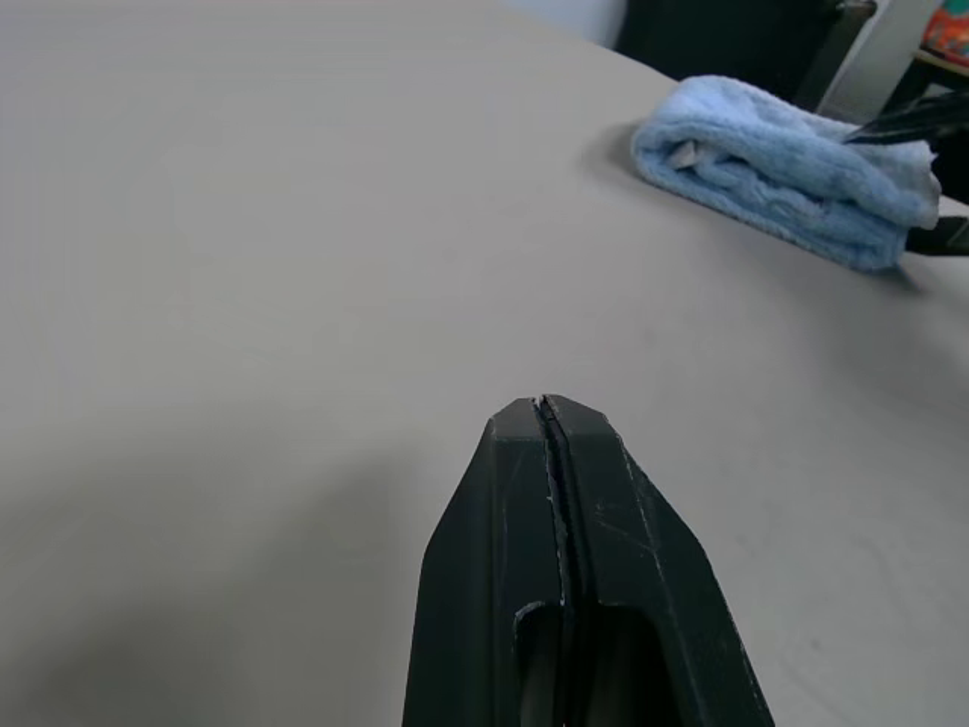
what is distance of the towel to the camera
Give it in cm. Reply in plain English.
From where the picture was taken, the towel is about 32.9 cm away.
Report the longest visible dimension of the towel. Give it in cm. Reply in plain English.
The overall length of the towel works out to 16.6 cm.
